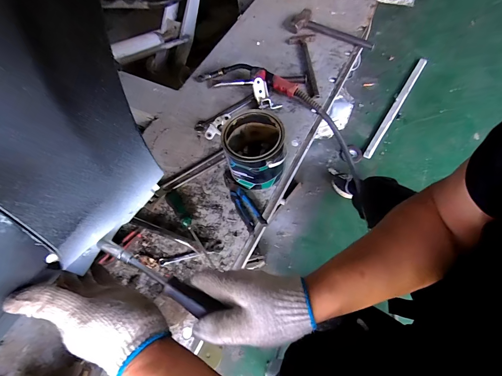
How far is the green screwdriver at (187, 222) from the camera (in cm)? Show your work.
Edges: (165, 195), (214, 267)
Real span across the view ~ 23.1 cm
Apparent span = sqrt((214 - 165)**2 + (267 - 195)**2) = 87 px
Focal length ~ 280 px
Depth = focal length * real span / apparent span = 280 * 23.1 / 87 = 74.3 cm
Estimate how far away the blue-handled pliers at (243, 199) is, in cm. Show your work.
Edges: (226, 168), (261, 224)
Real span across the view ~ 18.3 cm
Apparent span = sqrt((261 - 226)**2 + (224 - 168)**2) = 66 px
Depth = focal length * real span / apparent span = 280 * 18.3 / 66 = 77.6 cm
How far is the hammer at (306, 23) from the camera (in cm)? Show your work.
Edges: (283, 24), (373, 44)
Real span across the view ~ 34.6 cm
Apparent span = sqrt((373 - 283)**2 + (44 - 24)**2) = 92 px
Depth = focal length * real span / apparent span = 280 * 34.6 / 92 = 105.3 cm
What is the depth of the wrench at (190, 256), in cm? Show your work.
Edges: (160, 264), (214, 251)
Real span across the view ~ 14.2 cm
Apparent span = sqrt((214 - 160)**2 + (264 - 251)**2) = 56 px
Depth = focal length * real span / apparent span = 280 * 14.2 / 56 = 71.0 cm
